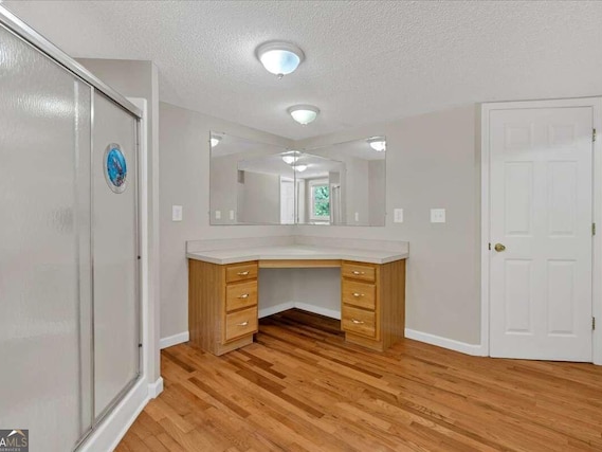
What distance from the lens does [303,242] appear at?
155 inches

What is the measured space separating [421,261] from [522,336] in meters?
0.98

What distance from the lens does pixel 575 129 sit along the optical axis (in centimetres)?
244

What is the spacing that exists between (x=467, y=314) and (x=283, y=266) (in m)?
1.67

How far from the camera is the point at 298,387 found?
81.8 inches

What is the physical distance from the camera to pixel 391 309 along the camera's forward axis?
2.81 metres

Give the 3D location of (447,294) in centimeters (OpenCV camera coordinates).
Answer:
(133, 63, 278)

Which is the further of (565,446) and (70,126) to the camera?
(565,446)

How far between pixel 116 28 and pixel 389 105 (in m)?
2.06

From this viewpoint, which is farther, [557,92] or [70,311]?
[557,92]

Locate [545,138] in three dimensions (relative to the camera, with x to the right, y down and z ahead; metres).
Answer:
(2.00, -0.72, 2.50)

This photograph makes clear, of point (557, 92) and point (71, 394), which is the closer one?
point (71, 394)

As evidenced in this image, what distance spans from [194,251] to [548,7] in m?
2.87

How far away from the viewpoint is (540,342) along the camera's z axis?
2.55m

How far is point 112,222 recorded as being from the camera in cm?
162

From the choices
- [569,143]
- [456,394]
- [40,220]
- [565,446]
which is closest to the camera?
[40,220]

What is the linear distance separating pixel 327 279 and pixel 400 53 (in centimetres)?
251

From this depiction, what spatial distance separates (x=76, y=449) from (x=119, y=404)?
1.04 feet

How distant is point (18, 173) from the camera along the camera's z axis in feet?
3.33

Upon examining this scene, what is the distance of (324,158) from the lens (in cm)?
370

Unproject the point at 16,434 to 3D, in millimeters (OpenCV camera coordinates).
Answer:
(-948, 694, 1010)

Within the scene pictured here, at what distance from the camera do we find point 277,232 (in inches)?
149

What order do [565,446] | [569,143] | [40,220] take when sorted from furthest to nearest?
[569,143], [565,446], [40,220]
